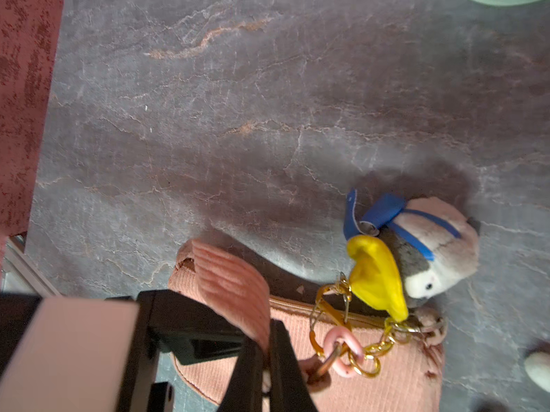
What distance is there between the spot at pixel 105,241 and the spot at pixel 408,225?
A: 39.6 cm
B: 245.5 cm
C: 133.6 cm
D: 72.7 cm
A
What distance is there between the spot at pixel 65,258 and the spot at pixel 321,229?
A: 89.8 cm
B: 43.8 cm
B
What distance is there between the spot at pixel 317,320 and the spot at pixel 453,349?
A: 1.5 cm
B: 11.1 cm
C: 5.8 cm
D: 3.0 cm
B
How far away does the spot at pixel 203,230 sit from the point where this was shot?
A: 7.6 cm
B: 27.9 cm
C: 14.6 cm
B
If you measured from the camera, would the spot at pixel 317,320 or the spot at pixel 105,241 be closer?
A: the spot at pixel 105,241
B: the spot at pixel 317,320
B
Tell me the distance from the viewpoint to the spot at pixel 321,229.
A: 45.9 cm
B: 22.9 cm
B
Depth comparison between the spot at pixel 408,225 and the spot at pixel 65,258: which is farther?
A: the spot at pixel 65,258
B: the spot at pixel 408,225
A
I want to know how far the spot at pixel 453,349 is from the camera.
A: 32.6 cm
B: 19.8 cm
B
